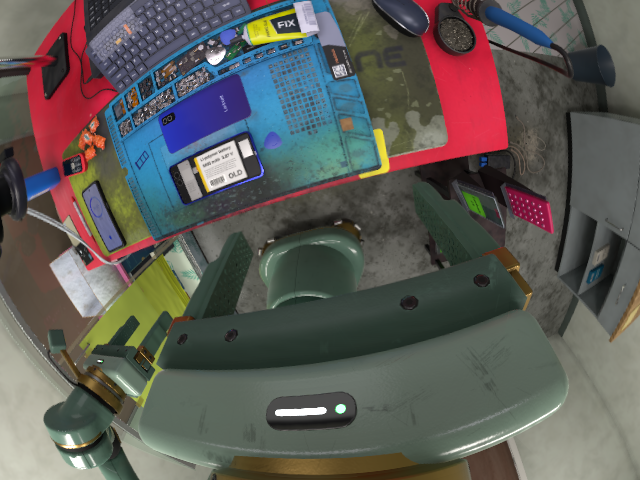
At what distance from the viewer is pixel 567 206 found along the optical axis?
3.470ft

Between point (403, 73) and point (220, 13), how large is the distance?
291 mm

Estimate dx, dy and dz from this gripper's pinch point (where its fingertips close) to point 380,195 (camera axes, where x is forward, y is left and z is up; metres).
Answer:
(0.989, -0.285, 0.201)

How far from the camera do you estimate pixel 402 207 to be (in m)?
1.16

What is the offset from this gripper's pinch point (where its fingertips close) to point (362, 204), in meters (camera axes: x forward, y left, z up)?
(1.013, -0.200, 0.159)

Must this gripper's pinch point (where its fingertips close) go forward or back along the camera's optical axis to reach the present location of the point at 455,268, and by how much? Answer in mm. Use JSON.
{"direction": "back", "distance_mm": 92}

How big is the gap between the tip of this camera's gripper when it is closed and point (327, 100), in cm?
24.8

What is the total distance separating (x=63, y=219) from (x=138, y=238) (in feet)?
1.10

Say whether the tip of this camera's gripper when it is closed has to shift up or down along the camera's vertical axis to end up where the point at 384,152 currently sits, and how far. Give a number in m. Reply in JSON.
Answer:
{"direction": "up", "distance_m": 0.120}

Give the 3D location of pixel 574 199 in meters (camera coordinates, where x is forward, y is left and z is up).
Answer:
(0.934, -1.599, 0.254)

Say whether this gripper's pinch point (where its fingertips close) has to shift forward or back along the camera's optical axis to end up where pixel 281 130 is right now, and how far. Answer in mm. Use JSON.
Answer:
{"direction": "forward", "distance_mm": 183}

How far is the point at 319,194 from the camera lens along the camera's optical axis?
1151 mm

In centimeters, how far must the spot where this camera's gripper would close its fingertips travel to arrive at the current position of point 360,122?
24.2

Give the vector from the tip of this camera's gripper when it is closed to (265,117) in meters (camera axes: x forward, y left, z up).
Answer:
(0.174, 0.085, 0.169)

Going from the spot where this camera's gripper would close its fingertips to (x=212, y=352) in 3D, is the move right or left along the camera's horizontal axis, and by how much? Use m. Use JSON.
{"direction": "left", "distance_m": 0.036}

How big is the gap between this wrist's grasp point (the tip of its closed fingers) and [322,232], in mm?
838

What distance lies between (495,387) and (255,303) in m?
1.55

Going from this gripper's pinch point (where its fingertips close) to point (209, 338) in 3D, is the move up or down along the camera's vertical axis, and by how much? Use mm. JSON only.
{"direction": "down", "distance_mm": 42}

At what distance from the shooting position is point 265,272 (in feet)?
3.44

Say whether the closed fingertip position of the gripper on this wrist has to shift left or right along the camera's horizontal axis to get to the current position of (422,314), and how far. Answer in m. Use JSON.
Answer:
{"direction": "right", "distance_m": 0.020}
